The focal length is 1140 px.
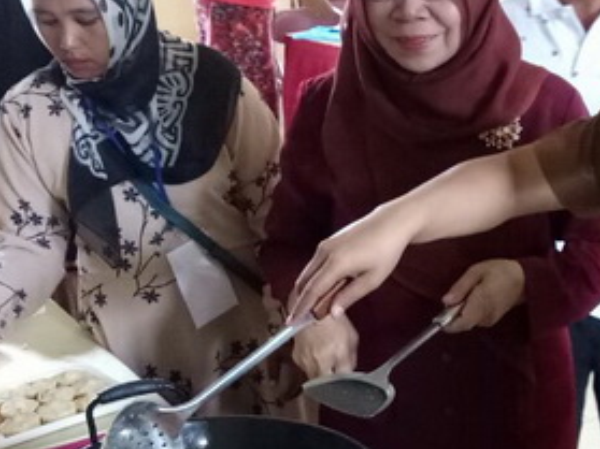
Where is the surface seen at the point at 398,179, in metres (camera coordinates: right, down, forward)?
(0.13, -0.06, 1.50)

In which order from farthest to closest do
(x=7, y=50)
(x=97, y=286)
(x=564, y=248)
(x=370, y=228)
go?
(x=7, y=50) > (x=97, y=286) > (x=564, y=248) > (x=370, y=228)

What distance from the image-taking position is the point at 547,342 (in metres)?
1.51

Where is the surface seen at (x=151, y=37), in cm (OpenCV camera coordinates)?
(-23, -29, 183)

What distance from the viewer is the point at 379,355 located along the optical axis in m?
1.55

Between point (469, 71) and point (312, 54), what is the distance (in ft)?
11.0

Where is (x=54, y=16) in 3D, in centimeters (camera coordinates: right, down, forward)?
(-35, -30, 172)

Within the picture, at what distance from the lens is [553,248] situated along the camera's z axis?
59.4 inches

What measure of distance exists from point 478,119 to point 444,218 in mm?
256

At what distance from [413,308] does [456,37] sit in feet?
1.18

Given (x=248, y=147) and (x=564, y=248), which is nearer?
(x=564, y=248)

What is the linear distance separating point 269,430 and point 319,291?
160 millimetres

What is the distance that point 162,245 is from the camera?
1.80 meters

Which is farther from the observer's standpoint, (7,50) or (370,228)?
(7,50)

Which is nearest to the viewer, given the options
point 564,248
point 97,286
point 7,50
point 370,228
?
point 370,228

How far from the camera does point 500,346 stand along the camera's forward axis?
4.87 ft

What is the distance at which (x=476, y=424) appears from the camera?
1521mm

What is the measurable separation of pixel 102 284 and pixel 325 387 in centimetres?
69

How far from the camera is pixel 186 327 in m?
1.85

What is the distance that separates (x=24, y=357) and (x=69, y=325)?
5.1 inches

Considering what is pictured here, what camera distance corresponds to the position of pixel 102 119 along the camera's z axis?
180 centimetres

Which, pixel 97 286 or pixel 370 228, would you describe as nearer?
pixel 370 228

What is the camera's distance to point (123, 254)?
1812 mm
